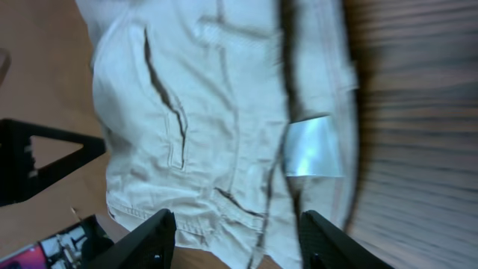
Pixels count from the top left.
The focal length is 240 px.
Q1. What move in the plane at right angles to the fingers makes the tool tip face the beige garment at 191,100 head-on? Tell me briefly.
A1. I'd say 34 mm left and 18 mm up.

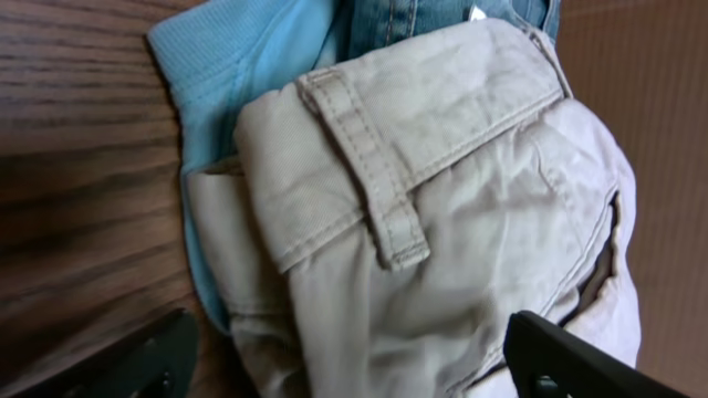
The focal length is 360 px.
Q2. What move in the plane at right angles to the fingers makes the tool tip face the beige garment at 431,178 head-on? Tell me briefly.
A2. I'd say 22 mm right and 36 mm up.

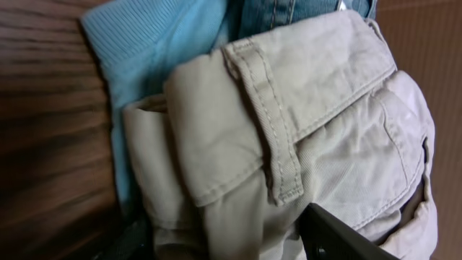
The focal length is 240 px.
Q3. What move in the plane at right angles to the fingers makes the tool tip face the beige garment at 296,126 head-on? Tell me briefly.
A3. I'd say 22 mm right and 40 mm up.

